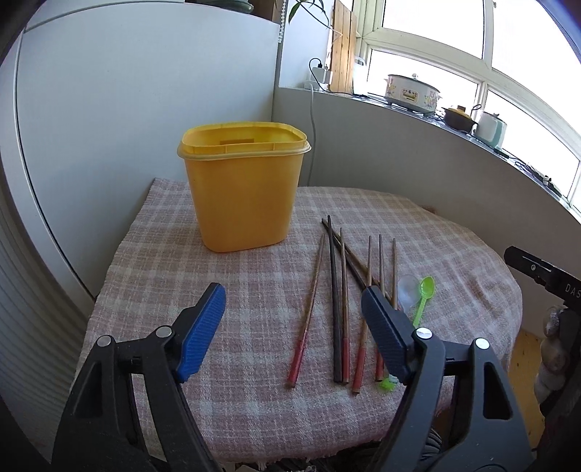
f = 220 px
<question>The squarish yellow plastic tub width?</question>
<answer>11.9 centimetres</answer>
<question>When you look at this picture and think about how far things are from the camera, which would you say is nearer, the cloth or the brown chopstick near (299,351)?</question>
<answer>the cloth</answer>
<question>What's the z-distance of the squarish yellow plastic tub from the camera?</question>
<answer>20.5 centimetres</answer>
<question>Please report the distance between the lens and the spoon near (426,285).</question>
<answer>25.7 centimetres</answer>
